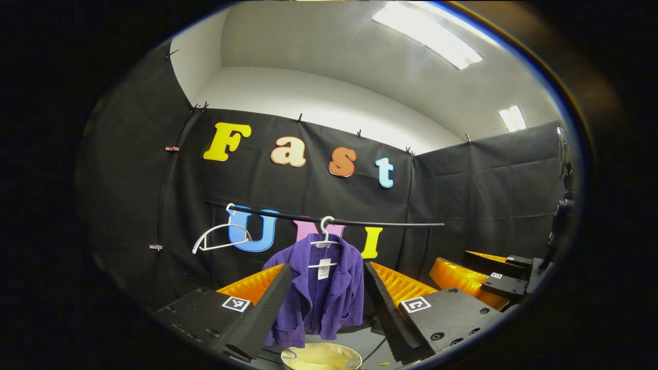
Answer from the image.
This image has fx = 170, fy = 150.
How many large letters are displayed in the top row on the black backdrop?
There are four large letters in the top row.

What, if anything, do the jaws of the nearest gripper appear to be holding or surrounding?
The jaws are positioned on either side of a purple jacket, although a firm grip is not clearly visible.

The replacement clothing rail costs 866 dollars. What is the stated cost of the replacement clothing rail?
The stated cost of the replacement clothing rail is 866 dollars.

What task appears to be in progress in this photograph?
Handling clothing on a hanging rail.

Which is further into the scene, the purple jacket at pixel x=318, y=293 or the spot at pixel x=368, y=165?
The spot at pixel x=368, y=165

